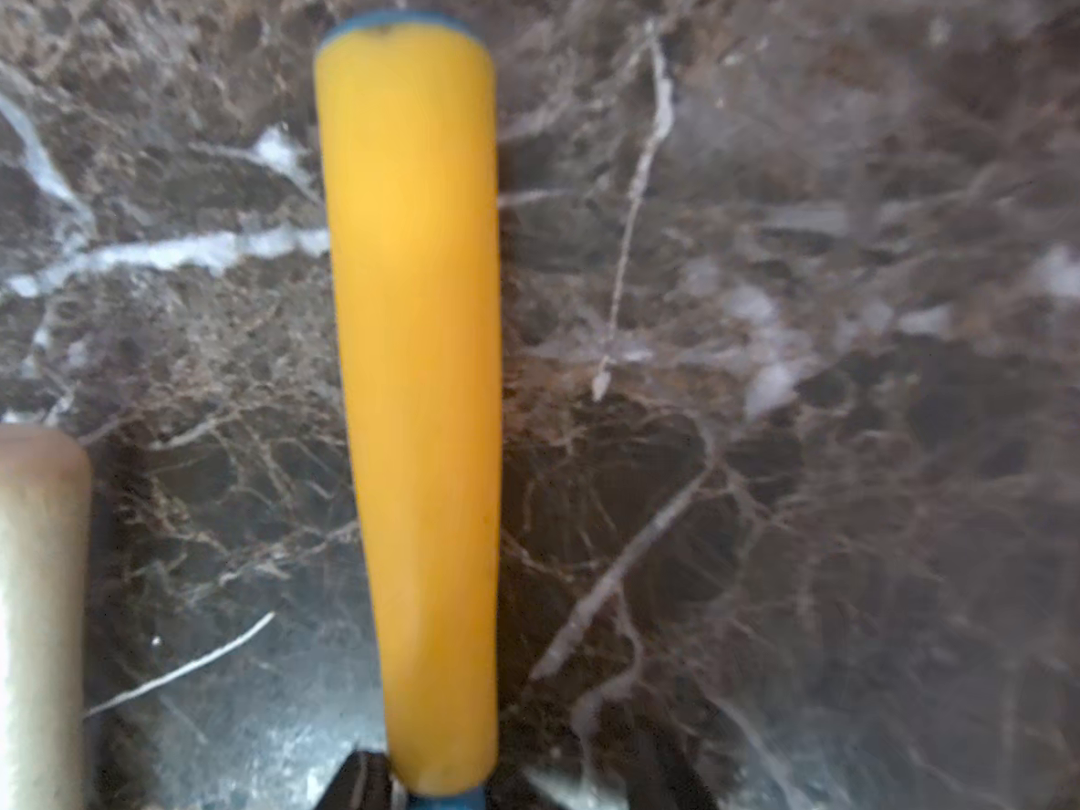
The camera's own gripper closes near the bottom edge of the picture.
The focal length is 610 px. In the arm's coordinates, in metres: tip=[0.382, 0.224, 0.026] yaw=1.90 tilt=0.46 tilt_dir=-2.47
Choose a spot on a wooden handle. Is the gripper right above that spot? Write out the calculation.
Wooden handle: at (4, 479)
Where the gripper would land: (534, 745)
Offset right in the picture ~ -0.077 m
Offset up in the picture ~ 0.044 m
Picture right, in the arm's axes = (cos(yaw), sin(yaw)) = (cos(1.90), sin(1.90)) = (-0.323, 0.946)
Picture up, in the arm's axes = (-sin(yaw), cos(yaw)) = (-0.946, -0.323)
Move = offset right * picture right + offset up * picture up = -0.077 * (-0.323, 0.946) + 0.044 * (-0.946, -0.323) = (-0.017, -0.087) m
Goal = tip + move = (0.382, 0.224) + (-0.017, -0.087) = (0.365, 0.137) m
Distance to move = sqrt((-0.017)**2 + (-0.087)**2) = 0.089 m
Lined up (within 0.02 m)? 0.089 >= 0.02, so no
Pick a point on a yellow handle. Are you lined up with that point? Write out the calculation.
Yellow handle: at (405, 73)
Where the gripper would land: (534, 745)
Offset right in the picture ~ -0.015 m
Offset up in the picture ~ 0.095 m
Picture right, in the arm's axes = (cos(yaw), sin(yaw)) = (cos(1.90), sin(1.90)) = (-0.323, 0.946)
Picture up, in the arm's axes = (-sin(yaw), cos(yaw)) = (-0.946, -0.323)
Move = offset right * picture right + offset up * picture up = -0.015 * (-0.323, 0.946) + 0.095 * (-0.946, -0.323) = (-0.085, -0.045) m
Goal = tip + move = (0.382, 0.224) + (-0.085, -0.045) = (0.297, 0.179) m
Distance to move = sqrt((-0.085)**2 + (-0.045)**2) = 0.096 m
Lined up (within 0.02 m)? 0.096 >= 0.02, so no
